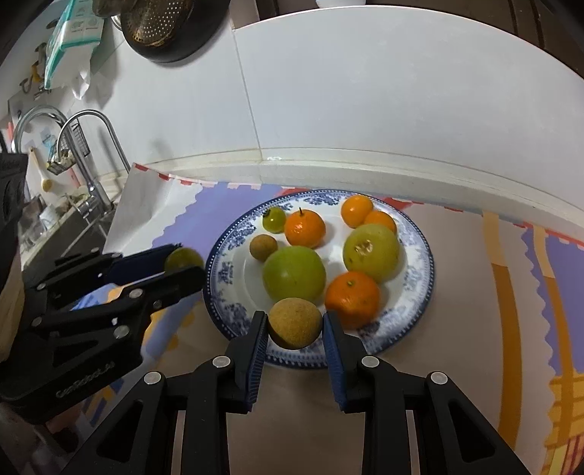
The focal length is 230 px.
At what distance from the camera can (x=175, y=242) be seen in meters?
0.297

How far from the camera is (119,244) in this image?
33.3 centimetres

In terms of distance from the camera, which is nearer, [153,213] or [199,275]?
[199,275]

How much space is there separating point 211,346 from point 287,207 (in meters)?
0.183

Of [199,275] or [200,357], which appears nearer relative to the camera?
[199,275]

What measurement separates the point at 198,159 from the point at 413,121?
35.0 centimetres

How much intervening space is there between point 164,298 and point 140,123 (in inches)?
17.77

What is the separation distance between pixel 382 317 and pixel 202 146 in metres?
0.372

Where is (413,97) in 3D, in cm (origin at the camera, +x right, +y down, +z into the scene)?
(13.1, -15.6, 19.8)

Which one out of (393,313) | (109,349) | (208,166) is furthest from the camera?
(208,166)

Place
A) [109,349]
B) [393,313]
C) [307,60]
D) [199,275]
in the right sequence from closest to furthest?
[109,349] < [199,275] < [393,313] < [307,60]

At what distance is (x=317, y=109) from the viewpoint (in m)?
0.256

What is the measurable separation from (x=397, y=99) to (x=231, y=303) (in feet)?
0.885

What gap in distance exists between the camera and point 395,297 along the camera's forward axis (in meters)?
0.172

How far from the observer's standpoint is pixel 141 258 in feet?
0.442

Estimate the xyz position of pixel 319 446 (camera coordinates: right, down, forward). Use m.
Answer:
(0.017, 0.132, 0.104)

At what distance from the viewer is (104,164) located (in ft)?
1.780

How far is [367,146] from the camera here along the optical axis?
0.263 m

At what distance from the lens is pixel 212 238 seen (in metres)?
0.283

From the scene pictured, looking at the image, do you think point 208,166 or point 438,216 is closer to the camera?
point 438,216

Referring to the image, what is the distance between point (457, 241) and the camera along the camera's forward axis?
0.209 metres

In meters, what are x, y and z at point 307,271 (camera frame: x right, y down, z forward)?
(0.011, 0.024, 0.166)

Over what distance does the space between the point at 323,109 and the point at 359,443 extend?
32.3cm
